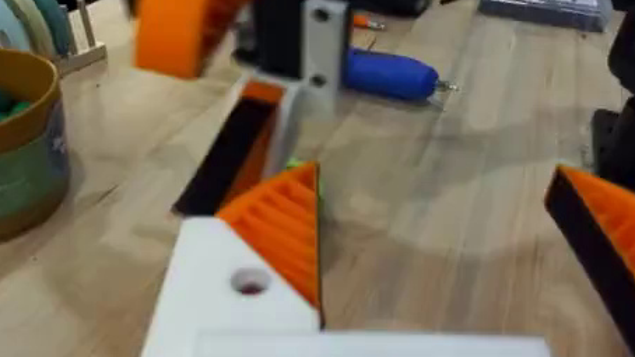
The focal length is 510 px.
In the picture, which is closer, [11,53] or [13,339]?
[13,339]

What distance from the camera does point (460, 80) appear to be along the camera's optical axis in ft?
2.03

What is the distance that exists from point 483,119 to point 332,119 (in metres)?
0.17

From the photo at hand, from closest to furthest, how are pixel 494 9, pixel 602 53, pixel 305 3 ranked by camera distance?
pixel 305 3 < pixel 602 53 < pixel 494 9

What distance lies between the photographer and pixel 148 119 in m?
0.51

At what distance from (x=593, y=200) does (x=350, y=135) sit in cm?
36.4

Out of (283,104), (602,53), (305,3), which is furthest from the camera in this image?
(602,53)

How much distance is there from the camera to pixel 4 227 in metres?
0.37

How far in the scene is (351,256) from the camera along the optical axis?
38.4 centimetres

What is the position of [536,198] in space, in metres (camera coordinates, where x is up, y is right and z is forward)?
(-0.017, 0.193, 0.450)

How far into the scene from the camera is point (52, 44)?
54.3 cm

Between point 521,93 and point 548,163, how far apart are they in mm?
139

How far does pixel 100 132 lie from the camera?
1.618 ft

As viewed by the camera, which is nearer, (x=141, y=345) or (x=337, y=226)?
(x=141, y=345)

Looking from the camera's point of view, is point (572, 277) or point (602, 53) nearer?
point (572, 277)

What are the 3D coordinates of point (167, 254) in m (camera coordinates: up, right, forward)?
(-0.055, -0.110, 0.375)

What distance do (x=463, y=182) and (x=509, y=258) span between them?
0.297ft

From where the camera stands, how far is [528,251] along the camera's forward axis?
1.312ft

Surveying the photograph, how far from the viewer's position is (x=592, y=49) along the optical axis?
716 millimetres

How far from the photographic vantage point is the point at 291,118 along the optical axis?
0.26 meters

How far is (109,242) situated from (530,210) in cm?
34.2

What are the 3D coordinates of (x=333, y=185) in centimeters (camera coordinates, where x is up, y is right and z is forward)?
(-0.6, 1.4, 44.9)

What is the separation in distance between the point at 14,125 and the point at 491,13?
707mm
